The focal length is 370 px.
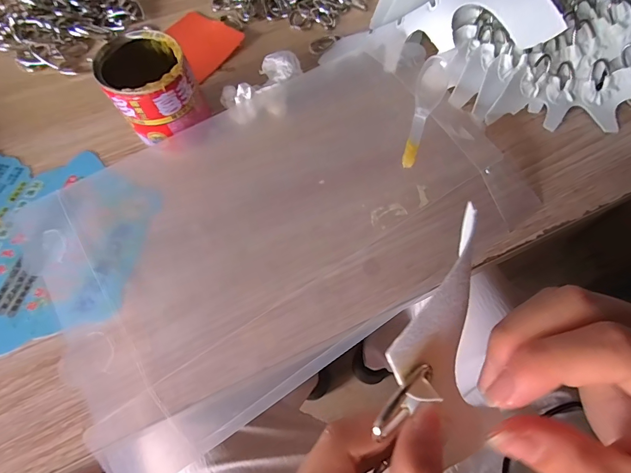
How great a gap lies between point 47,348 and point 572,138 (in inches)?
17.95

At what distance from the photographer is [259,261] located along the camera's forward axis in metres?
0.283

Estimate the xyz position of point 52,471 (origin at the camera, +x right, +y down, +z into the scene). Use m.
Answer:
(-0.156, 0.140, 0.235)

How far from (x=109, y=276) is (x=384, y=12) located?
0.350 metres

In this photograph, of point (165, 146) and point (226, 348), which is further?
point (165, 146)

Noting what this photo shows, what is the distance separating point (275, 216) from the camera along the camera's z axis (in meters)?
0.298

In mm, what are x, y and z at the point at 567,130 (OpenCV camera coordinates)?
(237, -100, 322)

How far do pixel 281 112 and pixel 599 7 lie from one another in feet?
0.962

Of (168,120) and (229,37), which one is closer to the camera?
(168,120)

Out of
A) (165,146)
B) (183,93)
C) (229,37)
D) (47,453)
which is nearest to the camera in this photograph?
(47,453)

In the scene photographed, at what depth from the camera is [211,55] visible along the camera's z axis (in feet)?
1.221

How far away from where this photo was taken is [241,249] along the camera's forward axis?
288 millimetres

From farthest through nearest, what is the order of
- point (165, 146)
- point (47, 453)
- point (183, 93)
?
point (165, 146)
point (183, 93)
point (47, 453)

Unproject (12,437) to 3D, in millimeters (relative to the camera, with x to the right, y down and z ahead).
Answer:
(-184, 123, 243)

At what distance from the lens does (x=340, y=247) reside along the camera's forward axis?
0.285m

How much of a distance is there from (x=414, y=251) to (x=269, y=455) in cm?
28.4

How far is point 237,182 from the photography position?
31.4 cm

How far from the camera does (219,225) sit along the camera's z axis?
29.9 cm

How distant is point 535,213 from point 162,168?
31.5 centimetres

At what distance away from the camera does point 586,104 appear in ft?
1.063

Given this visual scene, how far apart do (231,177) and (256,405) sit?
17.9 centimetres

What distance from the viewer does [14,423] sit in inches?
9.73

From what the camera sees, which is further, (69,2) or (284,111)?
(69,2)
